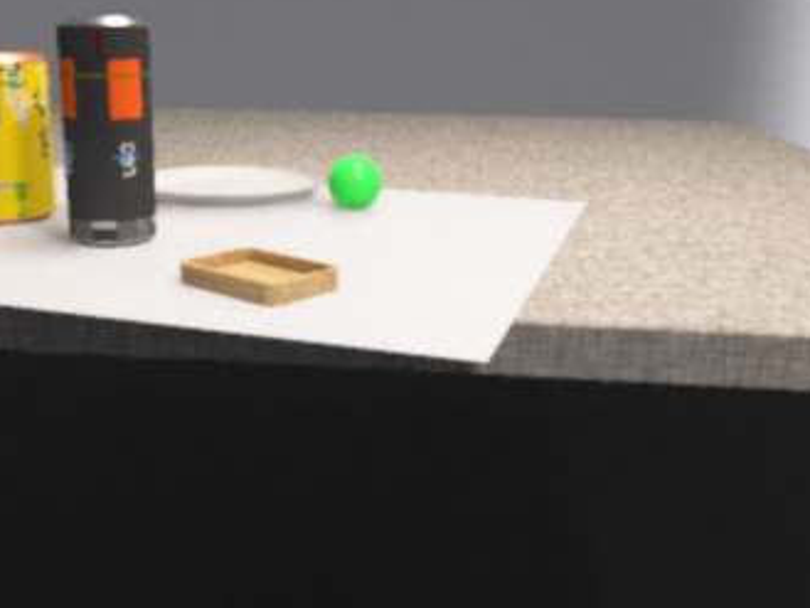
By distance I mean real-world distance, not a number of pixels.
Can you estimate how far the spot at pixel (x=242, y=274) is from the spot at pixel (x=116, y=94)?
about 13.9 cm

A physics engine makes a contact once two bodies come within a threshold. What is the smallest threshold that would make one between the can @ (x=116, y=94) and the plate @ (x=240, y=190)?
about 8.1 cm

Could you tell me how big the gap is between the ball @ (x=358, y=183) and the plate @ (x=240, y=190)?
about 2.3 cm

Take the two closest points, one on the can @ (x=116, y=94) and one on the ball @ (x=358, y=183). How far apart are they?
about 14.5 cm

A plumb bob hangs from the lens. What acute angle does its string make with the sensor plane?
about 16°

